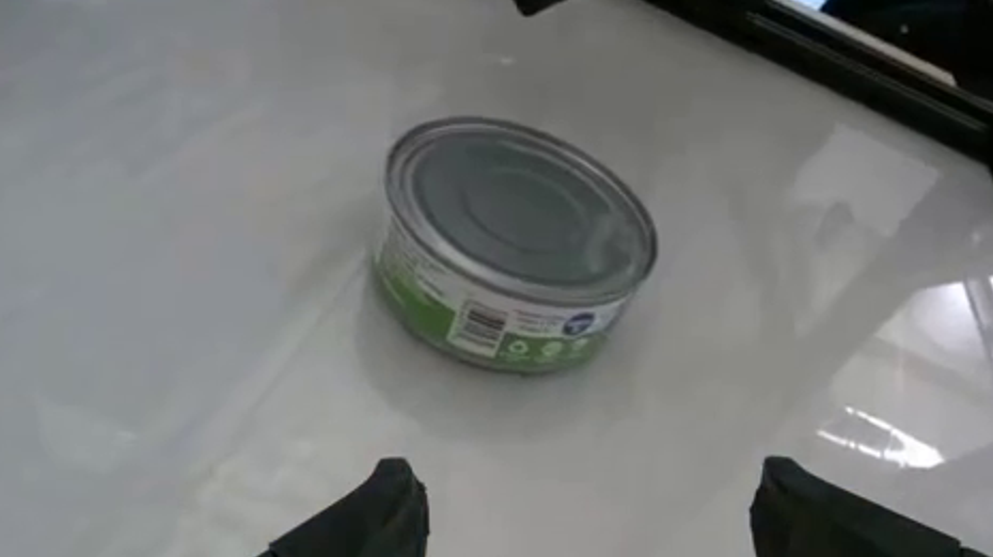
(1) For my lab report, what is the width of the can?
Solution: around 73 millimetres
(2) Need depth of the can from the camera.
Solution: around 197 millimetres
